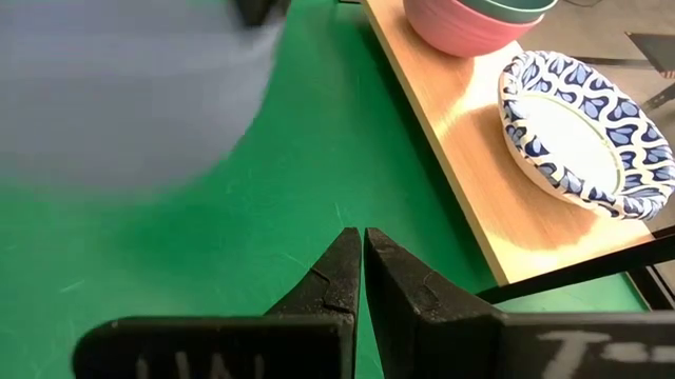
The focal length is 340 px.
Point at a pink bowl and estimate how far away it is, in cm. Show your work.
Location: (465, 33)
Edge pixels: (408, 20), (517, 38)
Apparent size = sqrt((517 - 408)^2 + (38 - 20)^2) = 110 px
Real size: about 10.7 cm
Depth = focal length * real size / apparent size = 340 * 10.7 / 110 = 33.1 cm
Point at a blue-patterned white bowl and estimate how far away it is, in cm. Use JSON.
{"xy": [589, 147], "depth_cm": 34.3}
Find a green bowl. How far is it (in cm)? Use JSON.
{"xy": [523, 15], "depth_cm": 29.2}
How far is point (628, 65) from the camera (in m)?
2.375
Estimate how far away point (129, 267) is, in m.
0.233
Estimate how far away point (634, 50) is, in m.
2.518
